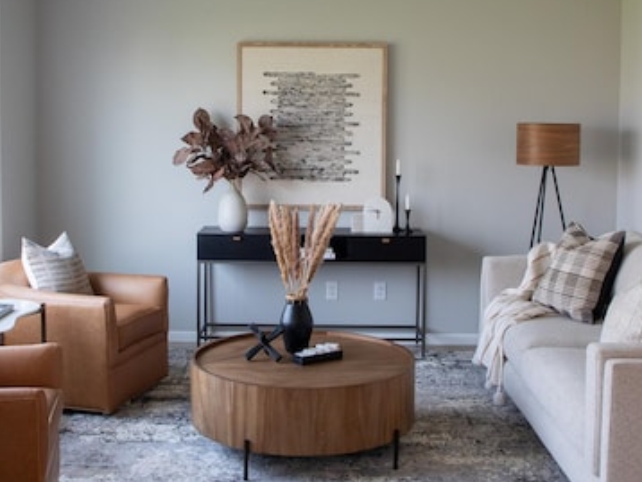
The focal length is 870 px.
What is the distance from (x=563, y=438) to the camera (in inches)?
131

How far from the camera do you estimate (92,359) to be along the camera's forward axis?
4083 millimetres

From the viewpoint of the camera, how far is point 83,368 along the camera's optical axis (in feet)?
13.5

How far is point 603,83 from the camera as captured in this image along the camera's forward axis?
534 centimetres

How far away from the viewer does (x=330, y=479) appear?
11.5 ft

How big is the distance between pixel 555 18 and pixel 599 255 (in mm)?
1740

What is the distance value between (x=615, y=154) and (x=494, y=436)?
228cm

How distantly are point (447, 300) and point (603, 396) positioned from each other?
8.76 ft

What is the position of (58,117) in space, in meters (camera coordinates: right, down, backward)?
(-1.64, -0.77, -5.38)

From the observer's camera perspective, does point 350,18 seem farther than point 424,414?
Yes

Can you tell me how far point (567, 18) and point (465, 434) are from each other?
2.72m

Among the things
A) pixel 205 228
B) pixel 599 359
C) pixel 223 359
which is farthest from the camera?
pixel 205 228

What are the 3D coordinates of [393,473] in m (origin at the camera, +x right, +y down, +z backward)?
(0.29, 0.92, -3.55)

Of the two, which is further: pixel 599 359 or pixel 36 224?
pixel 36 224

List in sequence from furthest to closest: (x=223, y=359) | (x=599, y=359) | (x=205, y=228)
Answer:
(x=205, y=228) → (x=223, y=359) → (x=599, y=359)

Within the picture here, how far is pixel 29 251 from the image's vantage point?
436 centimetres

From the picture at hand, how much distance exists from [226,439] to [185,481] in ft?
0.75

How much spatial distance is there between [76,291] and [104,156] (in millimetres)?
1238

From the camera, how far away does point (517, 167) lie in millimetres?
5394

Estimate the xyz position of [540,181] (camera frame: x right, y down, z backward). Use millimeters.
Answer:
(1359, -369, -5383)

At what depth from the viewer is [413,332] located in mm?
5478

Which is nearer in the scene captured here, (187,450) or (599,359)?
(599,359)

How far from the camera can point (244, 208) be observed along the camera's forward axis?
515 centimetres
